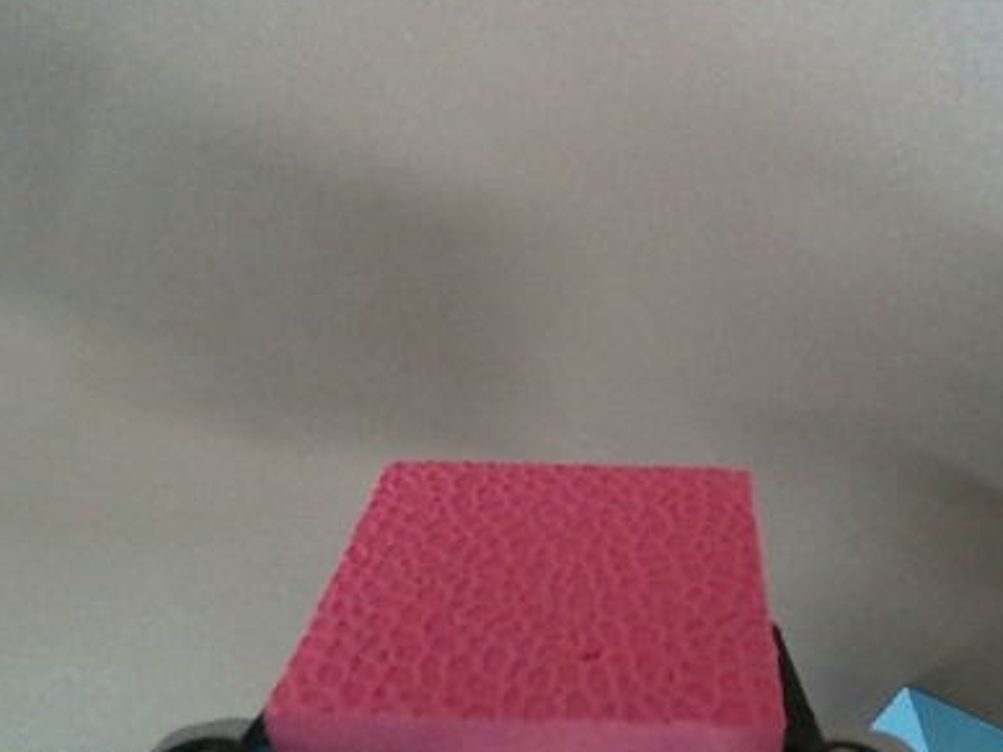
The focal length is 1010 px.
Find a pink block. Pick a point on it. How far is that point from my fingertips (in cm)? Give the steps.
Where the fingertips would meet: pixel (552, 704), depth ~ 16.4 cm
Pink block: pixel (531, 714), depth ~ 11.0 cm
Forward = object depth - fingertip depth = 11.0 - 16.4 = -5.4 cm
Right of the fingertips ~ 0.1 cm
Down from the fingertips ~ -1.9 cm
Distance = sqrt(forward**2 + right**2 + down**2) = sqrt((-5.4)**2 + 0.1**2 + (-1.9)**2) = 5.7 cm
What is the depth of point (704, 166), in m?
0.249
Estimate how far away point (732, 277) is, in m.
0.260
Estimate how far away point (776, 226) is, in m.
0.254
